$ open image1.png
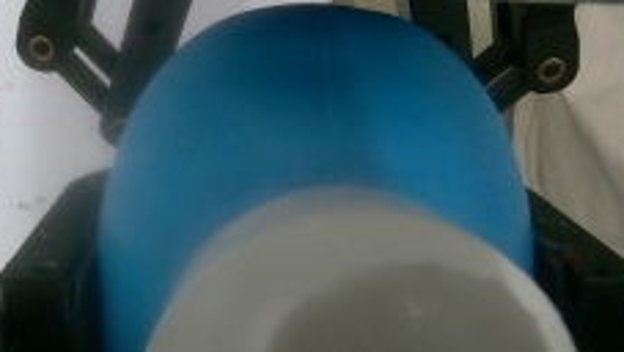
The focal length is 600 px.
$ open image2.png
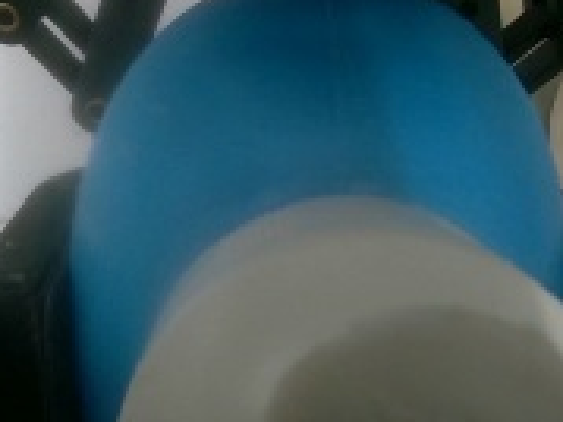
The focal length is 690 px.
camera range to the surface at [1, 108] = 32.1 cm.
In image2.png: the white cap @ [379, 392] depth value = 5.3 cm.
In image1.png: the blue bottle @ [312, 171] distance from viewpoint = 7.1 cm.
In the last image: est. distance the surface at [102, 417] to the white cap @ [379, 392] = 3.8 cm.
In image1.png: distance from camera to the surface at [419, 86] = 8.3 cm.
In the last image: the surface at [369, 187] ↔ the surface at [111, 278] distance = 3.0 cm.
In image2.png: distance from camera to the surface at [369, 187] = 6.9 cm.
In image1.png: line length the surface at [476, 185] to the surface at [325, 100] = 2.3 cm.
